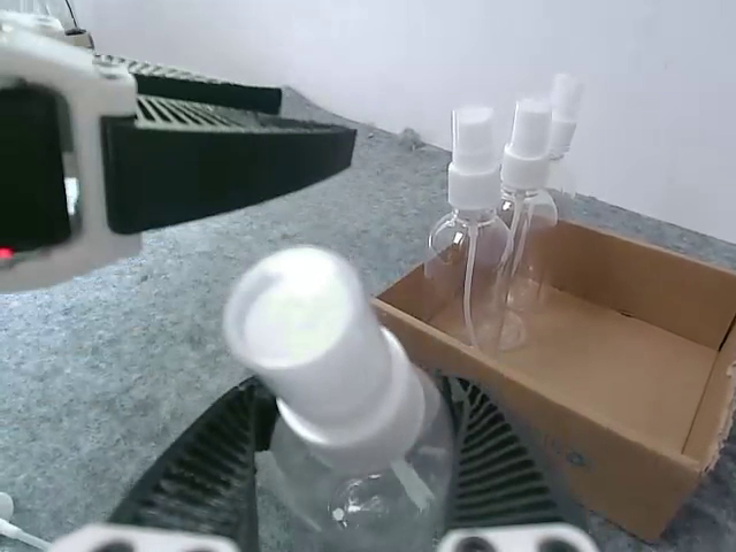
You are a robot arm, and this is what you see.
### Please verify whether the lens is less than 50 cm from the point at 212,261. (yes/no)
Yes

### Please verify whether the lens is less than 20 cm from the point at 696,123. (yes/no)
No

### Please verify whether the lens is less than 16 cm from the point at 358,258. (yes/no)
No

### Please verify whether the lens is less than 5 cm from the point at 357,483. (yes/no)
No

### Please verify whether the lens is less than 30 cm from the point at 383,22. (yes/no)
No

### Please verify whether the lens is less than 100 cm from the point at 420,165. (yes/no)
Yes

